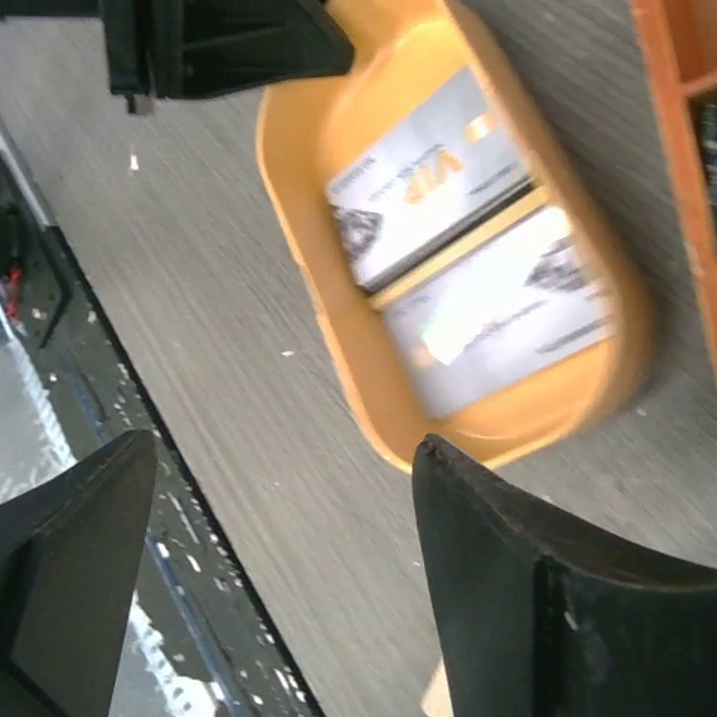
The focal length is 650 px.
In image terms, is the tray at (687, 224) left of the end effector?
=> no
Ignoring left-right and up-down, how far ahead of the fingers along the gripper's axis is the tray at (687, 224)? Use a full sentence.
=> For the fingertips to be even with the tray at (687, 224), the arm must advance 2.1 inches.
